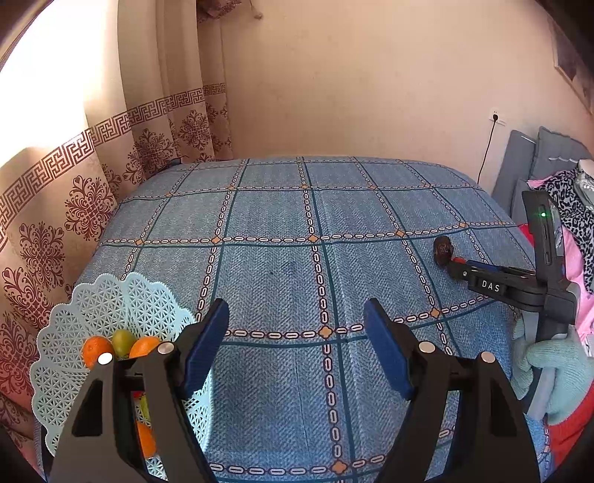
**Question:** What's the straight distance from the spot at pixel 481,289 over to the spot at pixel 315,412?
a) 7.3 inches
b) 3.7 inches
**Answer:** a

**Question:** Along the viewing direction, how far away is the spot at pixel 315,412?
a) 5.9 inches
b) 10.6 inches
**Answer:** a

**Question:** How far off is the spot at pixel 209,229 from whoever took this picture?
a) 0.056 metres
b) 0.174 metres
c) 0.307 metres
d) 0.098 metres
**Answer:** c

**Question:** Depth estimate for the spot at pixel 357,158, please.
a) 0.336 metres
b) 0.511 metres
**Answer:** b

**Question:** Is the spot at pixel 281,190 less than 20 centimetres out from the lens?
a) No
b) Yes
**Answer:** a

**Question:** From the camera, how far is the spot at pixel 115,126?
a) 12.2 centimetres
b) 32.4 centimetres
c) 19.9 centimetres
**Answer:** b

